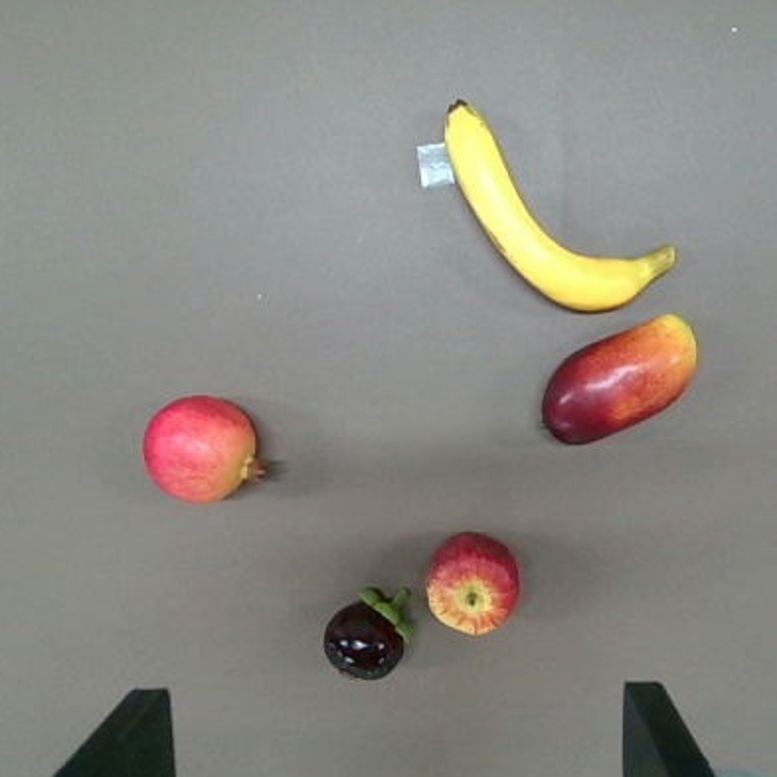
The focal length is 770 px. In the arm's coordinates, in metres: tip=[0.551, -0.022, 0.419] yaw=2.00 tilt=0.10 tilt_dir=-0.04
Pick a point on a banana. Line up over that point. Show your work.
Banana: at (592, 285)
Going straight down, the gripper lands at: (462, 397)
Gap right in the picture ≈ 0.092 m
Gap up in the picture ≈ 0.082 m
Picture right, in the arm's axes = (cos(yaw), sin(yaw)) = (cos(2.00), sin(2.00)) = (-0.416, 0.909)
Picture up, in the arm's axes = (-sin(yaw), cos(yaw)) = (-0.909, -0.416)
Move = gap right × picture right + gap up × picture up = 0.092 × (-0.416, 0.909) + 0.082 × (-0.909, -0.416) = (-0.113, 0.050) m
New position = tip + move = (0.551, -0.022) + (-0.113, 0.050) = (0.438, 0.028) m
Distance to move = √((-0.113)² + 0.050²) = 0.124 m
Lined up before the move (within 0.02 m)? 0.124 ≥ 0.02, so no
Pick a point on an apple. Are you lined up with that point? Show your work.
Apple: at (473, 574)
Going straight down, the gripper lands at: (462, 397)
Gap right in the picture ≈ 0.006 m
Gap up in the picture ≈ -0.118 m
Picture right, in the arm's axes = (cos(yaw), sin(yaw)) = (cos(2.00), sin(2.00)) = (-0.416, 0.909)
Picture up, in the arm's axes = (-sin(yaw), cos(yaw)) = (-0.909, -0.416)
Move = gap right × picture right + gap up × picture up = 0.006 × (-0.416, 0.909) + (-0.118) × (-0.909, -0.416) = (0.105, 0.055) m
New position = tip + move = (0.551, -0.022) + (0.105, 0.055) = (0.656, 0.033) m
Distance to move = √(0.105² + 0.055²) = 0.119 m
Lined up (within 0.02 m)? 0.119 ≥ 0.02, so no
